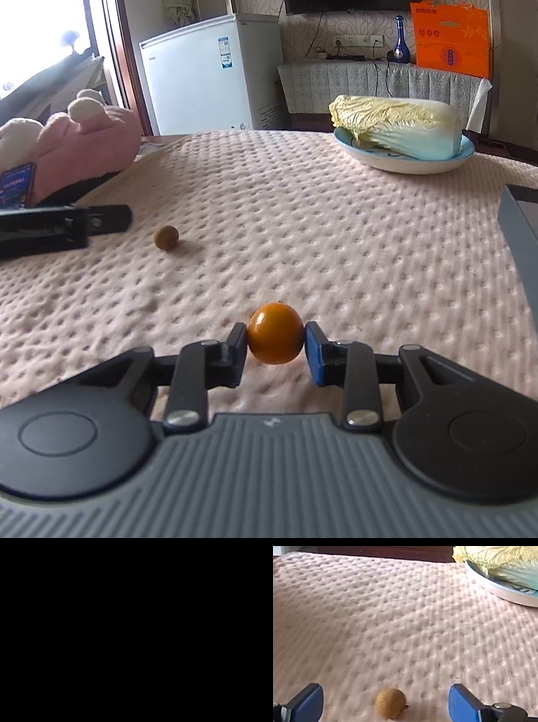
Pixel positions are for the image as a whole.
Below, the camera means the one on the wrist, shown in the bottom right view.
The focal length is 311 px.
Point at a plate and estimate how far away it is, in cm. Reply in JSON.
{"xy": [525, 596], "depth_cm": 38.8}
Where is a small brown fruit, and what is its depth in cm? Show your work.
Pixel: (390, 704)
Edges: (374, 704), (407, 704)
Size in the image = 407 - 374 = 33 px
True size: about 2.6 cm
Depth = focal length * true size / size in the image = 311 * 2.6 / 33 = 24.5 cm
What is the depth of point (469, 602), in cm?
42.0
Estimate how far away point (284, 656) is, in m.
0.30
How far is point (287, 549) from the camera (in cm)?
179.2
